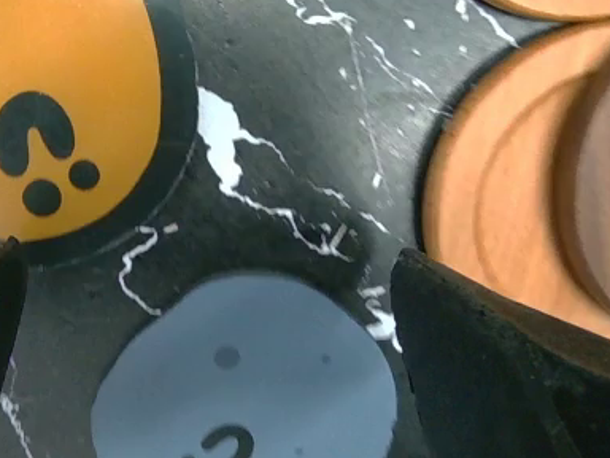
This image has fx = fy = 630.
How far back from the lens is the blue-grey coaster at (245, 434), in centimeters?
17.7 cm

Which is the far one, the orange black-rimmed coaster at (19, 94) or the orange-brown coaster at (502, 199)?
The orange-brown coaster

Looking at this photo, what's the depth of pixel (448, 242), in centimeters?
16.2 cm

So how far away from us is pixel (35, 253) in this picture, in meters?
0.152 m

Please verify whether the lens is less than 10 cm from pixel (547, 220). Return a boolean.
False

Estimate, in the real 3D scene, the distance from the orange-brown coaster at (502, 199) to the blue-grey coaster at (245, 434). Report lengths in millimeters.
93 mm

